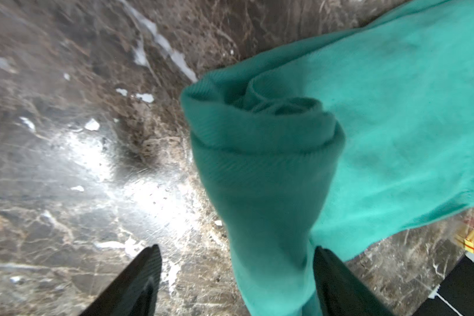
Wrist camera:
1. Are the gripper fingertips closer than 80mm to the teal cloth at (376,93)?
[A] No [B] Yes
[A] No
